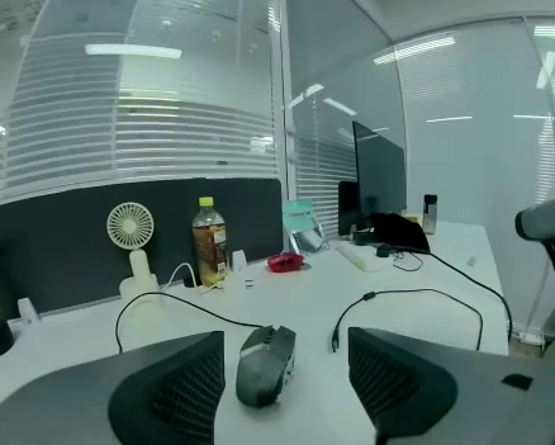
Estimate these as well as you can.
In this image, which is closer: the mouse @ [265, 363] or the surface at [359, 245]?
mouse @ [265, 363]

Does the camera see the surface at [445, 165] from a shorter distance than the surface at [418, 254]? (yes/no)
No

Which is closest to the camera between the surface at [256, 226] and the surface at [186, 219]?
surface at [186, 219]

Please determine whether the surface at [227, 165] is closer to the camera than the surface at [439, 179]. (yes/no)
Yes

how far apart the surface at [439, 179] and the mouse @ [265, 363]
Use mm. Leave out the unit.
1686

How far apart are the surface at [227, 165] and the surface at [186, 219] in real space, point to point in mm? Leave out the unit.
206

